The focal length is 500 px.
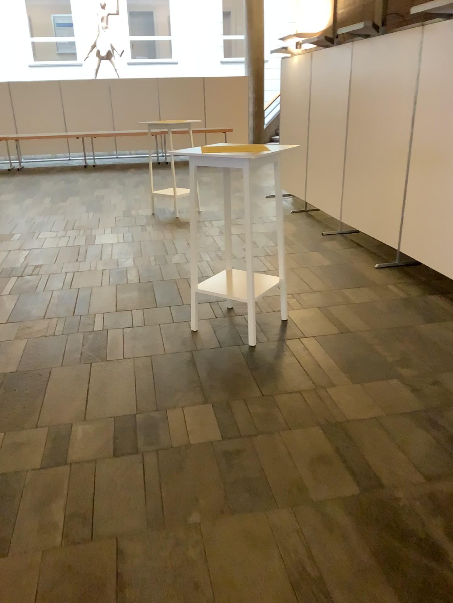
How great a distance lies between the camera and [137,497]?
78.9 inches

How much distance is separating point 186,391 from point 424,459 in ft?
4.02

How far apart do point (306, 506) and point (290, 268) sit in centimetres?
290

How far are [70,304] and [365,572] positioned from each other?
294 centimetres

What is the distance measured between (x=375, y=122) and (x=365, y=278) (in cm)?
152

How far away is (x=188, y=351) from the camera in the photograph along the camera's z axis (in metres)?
3.15

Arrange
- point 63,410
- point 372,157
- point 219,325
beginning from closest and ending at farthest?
point 63,410
point 219,325
point 372,157

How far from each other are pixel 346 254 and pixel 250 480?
10.8 ft

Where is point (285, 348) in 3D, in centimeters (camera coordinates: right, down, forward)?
(36, 31, 314)

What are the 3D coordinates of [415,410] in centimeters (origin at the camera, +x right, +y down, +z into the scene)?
(94, 55, 251)

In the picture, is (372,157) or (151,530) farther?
(372,157)

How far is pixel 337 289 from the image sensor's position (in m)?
4.06

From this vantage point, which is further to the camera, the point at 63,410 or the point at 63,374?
the point at 63,374

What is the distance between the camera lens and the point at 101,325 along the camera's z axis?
354cm

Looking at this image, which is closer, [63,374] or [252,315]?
[63,374]

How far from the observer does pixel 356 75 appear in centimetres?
497

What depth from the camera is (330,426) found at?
7.87ft

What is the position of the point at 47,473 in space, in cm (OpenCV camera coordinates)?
(-77, 74, 215)

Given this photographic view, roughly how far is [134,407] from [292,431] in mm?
817

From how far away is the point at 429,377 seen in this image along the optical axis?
2.79 meters

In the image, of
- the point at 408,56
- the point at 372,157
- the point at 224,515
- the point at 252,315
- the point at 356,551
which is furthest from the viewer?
the point at 372,157

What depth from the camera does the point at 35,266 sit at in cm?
476

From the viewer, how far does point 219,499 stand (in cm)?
198
